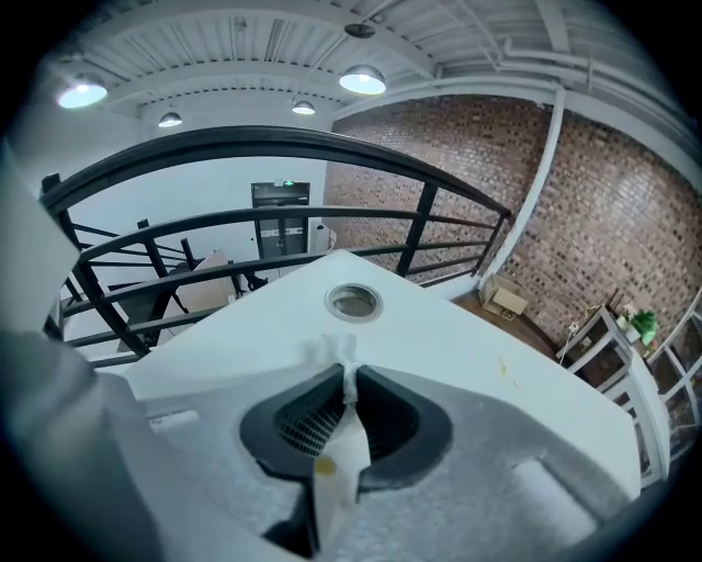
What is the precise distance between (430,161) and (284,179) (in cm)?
446.0

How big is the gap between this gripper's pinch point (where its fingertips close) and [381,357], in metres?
0.045

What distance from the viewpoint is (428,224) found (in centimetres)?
237.7

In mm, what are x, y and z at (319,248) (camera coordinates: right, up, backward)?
(-1214, 1283, -6096)

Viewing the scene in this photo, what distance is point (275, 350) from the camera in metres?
0.125

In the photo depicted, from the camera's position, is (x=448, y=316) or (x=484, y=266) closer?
(x=448, y=316)

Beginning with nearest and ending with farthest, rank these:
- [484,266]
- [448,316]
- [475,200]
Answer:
[448,316], [475,200], [484,266]

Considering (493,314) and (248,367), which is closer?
(248,367)

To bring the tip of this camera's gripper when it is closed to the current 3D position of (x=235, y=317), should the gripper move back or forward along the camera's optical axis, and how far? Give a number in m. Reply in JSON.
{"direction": "forward", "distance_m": 0.034}

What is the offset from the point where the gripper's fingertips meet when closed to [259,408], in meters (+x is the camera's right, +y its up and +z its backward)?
(-0.035, -0.004, 0.048)

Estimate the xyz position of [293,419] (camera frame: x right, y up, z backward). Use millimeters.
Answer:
(-28, -65, -63)

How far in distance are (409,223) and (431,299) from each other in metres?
2.848

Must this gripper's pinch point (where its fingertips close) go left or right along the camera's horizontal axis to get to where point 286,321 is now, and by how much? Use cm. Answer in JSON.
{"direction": "left", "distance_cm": 5.5}

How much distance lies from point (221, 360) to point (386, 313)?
0.535ft

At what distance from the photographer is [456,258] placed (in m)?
2.084

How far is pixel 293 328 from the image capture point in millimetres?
145

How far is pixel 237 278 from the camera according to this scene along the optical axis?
14.179 ft

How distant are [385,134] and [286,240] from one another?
476.3cm

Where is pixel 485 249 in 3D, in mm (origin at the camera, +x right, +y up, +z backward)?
(1505, 374, -1560)

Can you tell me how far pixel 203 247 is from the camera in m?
3.832

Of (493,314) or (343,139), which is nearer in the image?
(343,139)

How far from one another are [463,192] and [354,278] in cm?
97.5

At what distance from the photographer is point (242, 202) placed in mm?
4255

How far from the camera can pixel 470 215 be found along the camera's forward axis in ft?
5.873

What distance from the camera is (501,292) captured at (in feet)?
4.166

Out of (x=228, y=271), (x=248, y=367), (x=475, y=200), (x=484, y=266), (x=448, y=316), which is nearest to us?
(x=248, y=367)

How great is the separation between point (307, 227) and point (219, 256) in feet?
10.836
